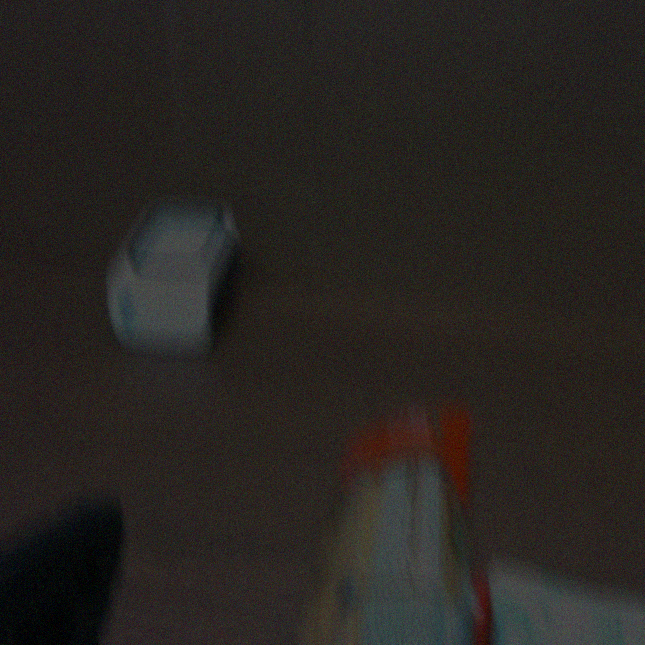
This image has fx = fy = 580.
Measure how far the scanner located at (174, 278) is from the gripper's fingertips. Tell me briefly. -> Close to 44.7 centimetres.
